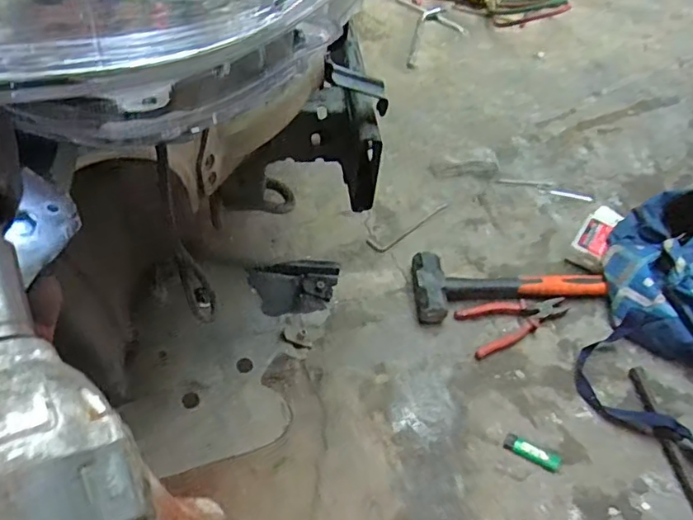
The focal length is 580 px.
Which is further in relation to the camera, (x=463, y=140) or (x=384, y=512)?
(x=463, y=140)

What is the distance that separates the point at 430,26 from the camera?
5.026ft

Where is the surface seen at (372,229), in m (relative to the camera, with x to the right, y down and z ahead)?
(0.049, -0.059, 1.100)

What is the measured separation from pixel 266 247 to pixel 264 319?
363mm

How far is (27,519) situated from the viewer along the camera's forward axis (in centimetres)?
14.9

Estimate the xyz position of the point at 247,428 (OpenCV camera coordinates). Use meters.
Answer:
(-0.106, 0.181, 0.622)

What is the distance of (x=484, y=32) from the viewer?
152.5 cm

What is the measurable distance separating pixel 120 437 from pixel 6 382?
0.037 metres

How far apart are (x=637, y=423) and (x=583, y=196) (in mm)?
445

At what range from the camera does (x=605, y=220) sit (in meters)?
1.099

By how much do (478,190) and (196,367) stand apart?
28.04 inches

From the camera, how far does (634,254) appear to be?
3.316 feet

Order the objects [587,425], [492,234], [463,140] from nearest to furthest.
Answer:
[587,425] → [492,234] → [463,140]

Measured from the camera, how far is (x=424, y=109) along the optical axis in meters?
1.282

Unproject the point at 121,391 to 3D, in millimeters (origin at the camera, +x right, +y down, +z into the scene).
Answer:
(-241, 141, 622)

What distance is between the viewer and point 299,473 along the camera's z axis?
816 mm

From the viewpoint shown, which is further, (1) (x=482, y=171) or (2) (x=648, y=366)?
(1) (x=482, y=171)

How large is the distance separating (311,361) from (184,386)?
1.030 feet

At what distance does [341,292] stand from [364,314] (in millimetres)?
58

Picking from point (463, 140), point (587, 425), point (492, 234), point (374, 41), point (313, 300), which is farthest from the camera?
point (374, 41)

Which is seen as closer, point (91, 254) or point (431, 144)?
point (91, 254)

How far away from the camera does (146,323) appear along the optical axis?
0.690m

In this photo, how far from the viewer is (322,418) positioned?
0.883 m
